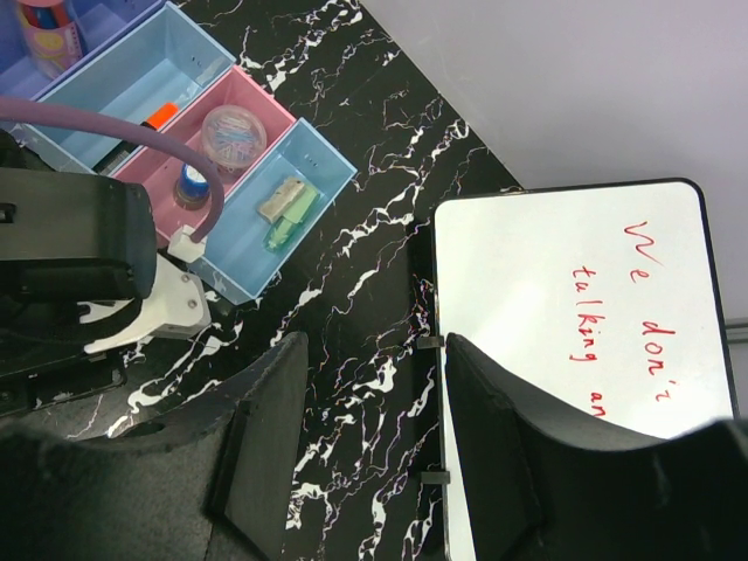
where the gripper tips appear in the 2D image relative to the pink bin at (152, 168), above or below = Below.
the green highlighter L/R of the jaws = Left.
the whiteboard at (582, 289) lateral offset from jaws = Right 22.7 centimeters.
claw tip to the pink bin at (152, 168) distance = 37.4 centimeters.
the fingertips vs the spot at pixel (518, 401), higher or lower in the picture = Higher.
